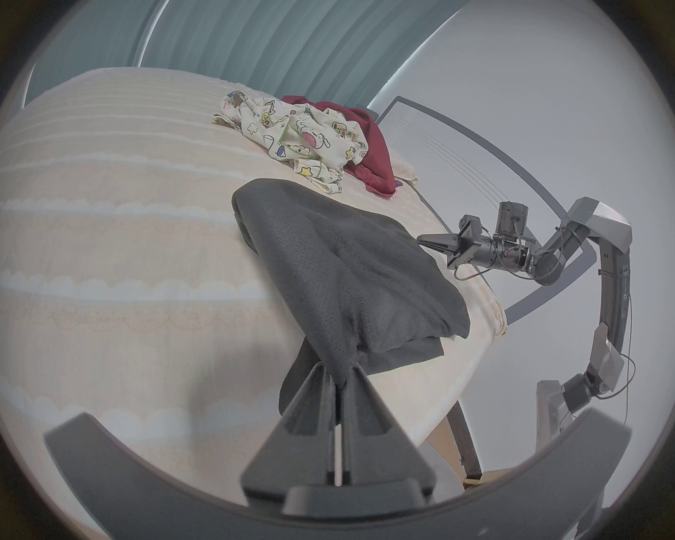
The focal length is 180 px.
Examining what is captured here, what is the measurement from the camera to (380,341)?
0.426ft

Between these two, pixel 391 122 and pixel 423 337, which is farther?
pixel 391 122

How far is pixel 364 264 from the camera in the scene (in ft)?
0.526

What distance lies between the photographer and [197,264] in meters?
0.110

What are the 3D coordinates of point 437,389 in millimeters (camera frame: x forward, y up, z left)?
(167, -136, -115)

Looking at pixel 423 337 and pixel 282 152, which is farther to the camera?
pixel 282 152

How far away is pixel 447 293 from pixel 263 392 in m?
0.234

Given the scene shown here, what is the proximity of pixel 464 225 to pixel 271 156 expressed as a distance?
13.74 inches

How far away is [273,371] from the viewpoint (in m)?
0.100

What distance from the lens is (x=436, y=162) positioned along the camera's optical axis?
77.8 cm

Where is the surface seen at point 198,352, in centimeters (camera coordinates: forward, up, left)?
(8.2, -4.6, 7.8)

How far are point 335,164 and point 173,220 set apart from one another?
10.03 inches

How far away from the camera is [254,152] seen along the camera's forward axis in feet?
0.790

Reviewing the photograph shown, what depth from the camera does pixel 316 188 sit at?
0.909ft

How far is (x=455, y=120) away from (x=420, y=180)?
1.331 ft

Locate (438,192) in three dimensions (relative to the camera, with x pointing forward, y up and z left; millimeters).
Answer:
(775, 376, -494)

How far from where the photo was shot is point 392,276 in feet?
0.578

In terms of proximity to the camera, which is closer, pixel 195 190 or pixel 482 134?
pixel 195 190

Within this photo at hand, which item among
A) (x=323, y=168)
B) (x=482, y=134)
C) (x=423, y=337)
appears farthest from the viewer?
(x=482, y=134)

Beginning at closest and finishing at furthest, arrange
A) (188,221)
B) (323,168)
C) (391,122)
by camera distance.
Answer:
(188,221) < (323,168) < (391,122)

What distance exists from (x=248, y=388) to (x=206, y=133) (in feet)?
1.114

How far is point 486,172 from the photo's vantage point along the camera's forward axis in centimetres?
59.4

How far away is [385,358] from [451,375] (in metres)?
0.140
